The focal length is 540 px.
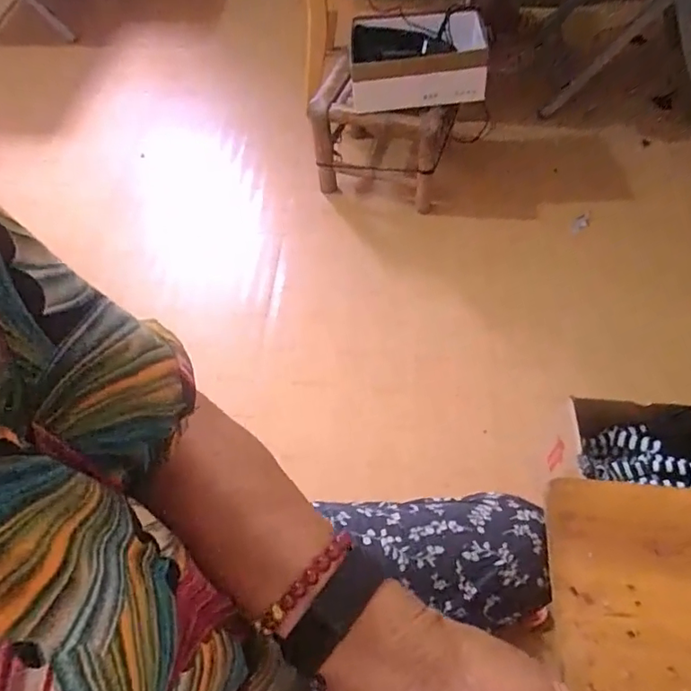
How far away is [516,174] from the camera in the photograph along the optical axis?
131.8 cm

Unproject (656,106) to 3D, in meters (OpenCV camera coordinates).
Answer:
(0.746, -0.574, 1.295)

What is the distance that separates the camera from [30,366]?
0.187 m

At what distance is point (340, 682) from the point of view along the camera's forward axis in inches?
10.46

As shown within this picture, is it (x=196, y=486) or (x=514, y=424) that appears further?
(x=514, y=424)

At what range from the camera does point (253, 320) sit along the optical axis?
116.2 centimetres

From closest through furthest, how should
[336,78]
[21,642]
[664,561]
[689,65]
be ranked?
[21,642] < [664,561] < [336,78] < [689,65]

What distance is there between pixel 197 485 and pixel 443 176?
3.879 ft

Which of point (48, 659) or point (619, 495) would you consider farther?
point (619, 495)

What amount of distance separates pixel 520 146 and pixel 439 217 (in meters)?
0.276

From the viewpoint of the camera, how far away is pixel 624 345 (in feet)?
3.385

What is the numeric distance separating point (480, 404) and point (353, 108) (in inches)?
26.96

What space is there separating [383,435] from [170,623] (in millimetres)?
850

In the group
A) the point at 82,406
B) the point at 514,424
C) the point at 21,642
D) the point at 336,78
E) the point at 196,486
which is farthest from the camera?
the point at 336,78

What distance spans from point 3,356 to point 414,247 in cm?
124.7

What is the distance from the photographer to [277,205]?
1372 mm

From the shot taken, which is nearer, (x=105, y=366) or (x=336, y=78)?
(x=105, y=366)

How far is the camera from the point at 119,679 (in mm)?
189

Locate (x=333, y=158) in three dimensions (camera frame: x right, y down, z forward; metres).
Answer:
(-0.029, -0.444, 1.275)

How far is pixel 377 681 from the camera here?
0.264m

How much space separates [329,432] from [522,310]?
0.462 meters

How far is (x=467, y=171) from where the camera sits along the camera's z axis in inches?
51.73

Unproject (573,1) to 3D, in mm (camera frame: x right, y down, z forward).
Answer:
(568, -857, 1341)
